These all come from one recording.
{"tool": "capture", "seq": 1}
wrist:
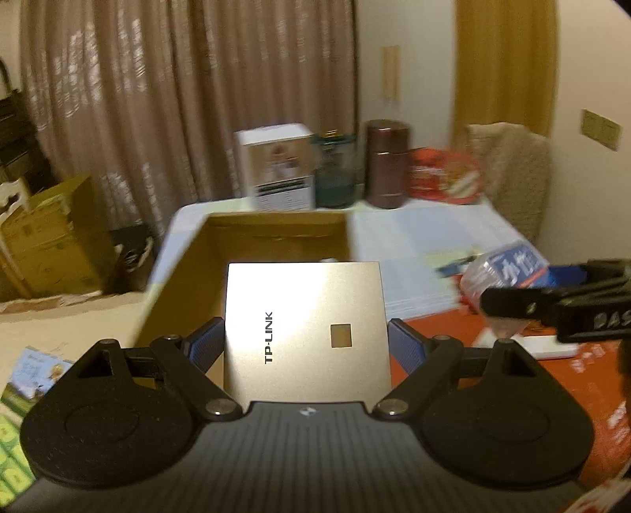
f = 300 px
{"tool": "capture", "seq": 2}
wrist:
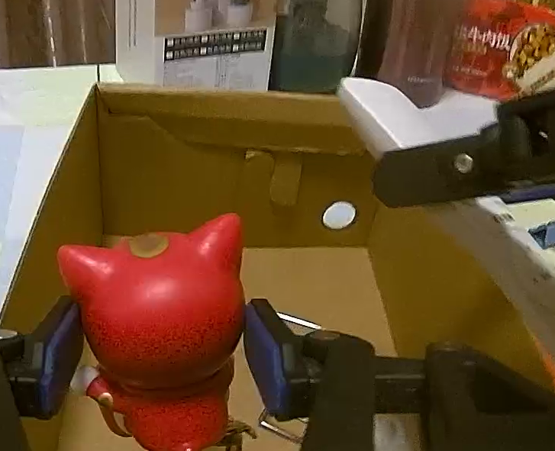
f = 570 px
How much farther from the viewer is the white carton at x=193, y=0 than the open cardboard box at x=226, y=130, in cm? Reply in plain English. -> The camera's distance to the white carton at x=193, y=0 is greater than its distance to the open cardboard box at x=226, y=130 by 12.1 cm.
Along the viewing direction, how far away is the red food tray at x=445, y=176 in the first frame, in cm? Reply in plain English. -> The picture puts the red food tray at x=445, y=176 in the first frame at a depth of 65.6 cm.
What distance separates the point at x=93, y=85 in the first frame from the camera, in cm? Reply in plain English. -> Looking through the camera, the point at x=93, y=85 in the first frame is about 102.8 cm away.
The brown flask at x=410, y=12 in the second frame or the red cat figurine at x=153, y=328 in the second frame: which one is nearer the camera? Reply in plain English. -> Between the red cat figurine at x=153, y=328 in the second frame and the brown flask at x=410, y=12 in the second frame, the nearer to the camera turns out to be the red cat figurine.
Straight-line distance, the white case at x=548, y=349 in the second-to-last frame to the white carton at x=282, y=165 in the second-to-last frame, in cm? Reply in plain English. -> The distance of the white case at x=548, y=349 in the second-to-last frame from the white carton at x=282, y=165 in the second-to-last frame is about 57.9 cm.
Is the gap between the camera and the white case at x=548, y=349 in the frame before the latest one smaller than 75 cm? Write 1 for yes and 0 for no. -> 1
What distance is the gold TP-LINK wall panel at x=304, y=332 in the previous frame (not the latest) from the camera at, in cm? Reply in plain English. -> Looking through the camera, the gold TP-LINK wall panel at x=304, y=332 in the previous frame (not the latest) is about 12.9 cm away.
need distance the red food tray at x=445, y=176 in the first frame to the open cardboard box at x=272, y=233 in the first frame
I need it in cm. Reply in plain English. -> Taking depth into account, the red food tray at x=445, y=176 in the first frame and the open cardboard box at x=272, y=233 in the first frame are 48.1 cm apart.
